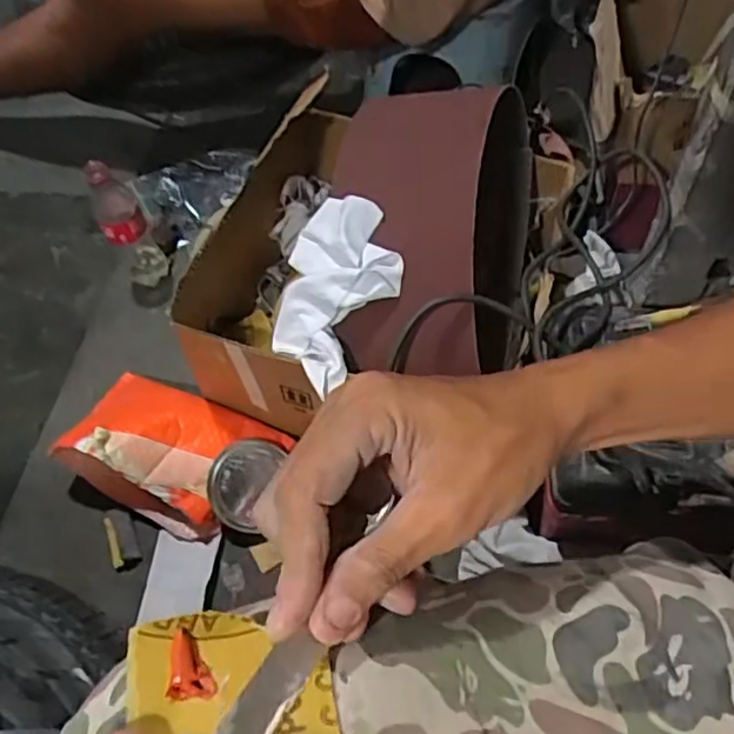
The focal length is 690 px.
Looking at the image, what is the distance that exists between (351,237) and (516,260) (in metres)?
0.265

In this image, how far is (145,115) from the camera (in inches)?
45.20

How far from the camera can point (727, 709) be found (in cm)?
27.8

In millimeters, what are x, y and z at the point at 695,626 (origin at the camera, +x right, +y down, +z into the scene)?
(142, 112, 297)

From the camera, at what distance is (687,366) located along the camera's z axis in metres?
0.310

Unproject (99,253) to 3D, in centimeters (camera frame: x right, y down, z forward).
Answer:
(-37.6, -16.0, 97.3)

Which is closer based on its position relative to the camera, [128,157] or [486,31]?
[486,31]

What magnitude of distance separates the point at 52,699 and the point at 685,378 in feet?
1.594

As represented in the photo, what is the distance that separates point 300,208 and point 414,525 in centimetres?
64.5

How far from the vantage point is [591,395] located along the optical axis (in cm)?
28.8

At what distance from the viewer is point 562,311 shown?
62.3 centimetres

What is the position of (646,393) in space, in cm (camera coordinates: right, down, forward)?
(12.4, 1.2, 30.7)

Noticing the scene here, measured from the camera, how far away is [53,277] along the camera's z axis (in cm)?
94.7

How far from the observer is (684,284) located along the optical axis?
0.701 meters

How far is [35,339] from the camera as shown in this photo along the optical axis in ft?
2.877

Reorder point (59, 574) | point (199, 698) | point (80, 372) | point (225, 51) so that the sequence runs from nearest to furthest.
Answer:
point (199, 698)
point (59, 574)
point (80, 372)
point (225, 51)

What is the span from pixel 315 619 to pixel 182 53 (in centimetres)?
104.7

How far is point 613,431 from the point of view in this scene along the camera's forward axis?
12.24 inches

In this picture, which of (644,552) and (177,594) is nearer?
(644,552)

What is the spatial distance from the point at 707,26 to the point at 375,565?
1.034 metres

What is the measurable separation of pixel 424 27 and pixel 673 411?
2.407 ft

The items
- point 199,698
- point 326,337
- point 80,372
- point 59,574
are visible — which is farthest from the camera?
point 80,372
